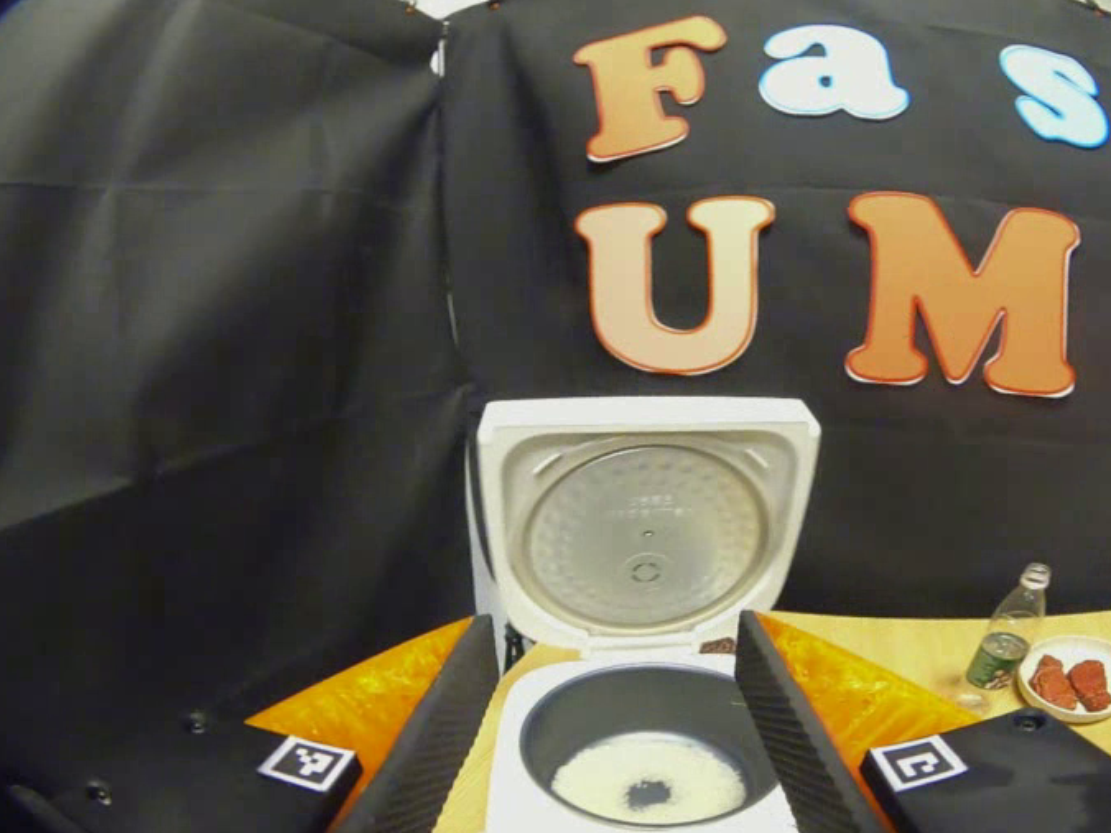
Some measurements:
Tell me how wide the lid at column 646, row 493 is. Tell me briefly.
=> Roughly 23.1 cm.
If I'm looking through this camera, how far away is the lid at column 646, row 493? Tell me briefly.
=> Depth: 36.6 cm.
